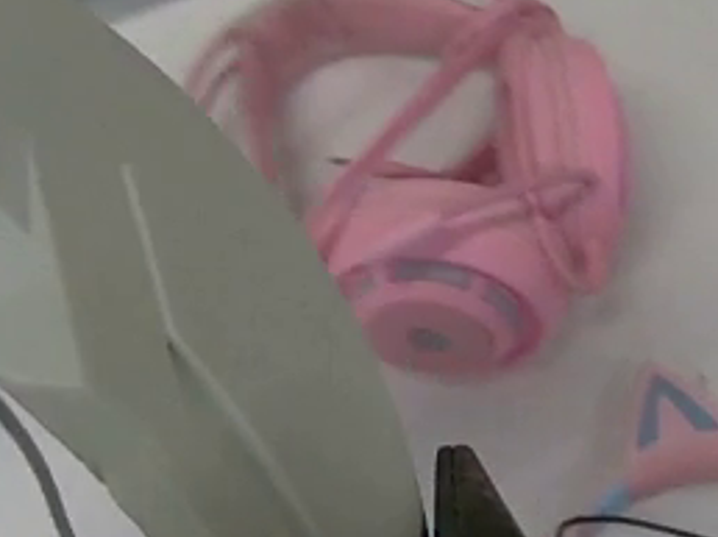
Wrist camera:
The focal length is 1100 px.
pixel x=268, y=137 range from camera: 20.7 in
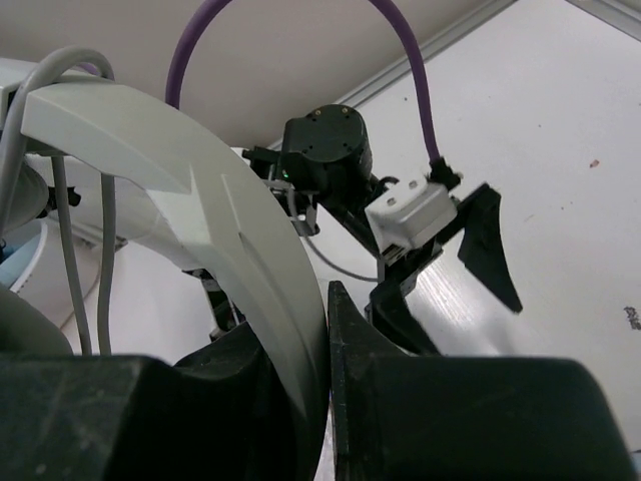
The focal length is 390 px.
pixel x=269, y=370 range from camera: 3.1 in
